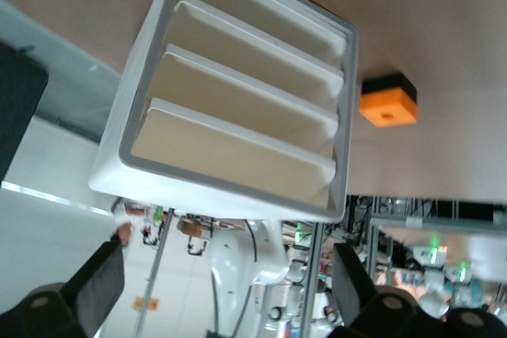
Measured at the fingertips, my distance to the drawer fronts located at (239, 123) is 271 mm.
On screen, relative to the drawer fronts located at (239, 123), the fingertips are lower.
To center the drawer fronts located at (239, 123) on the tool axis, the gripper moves 3 mm to the left and 43 mm up.
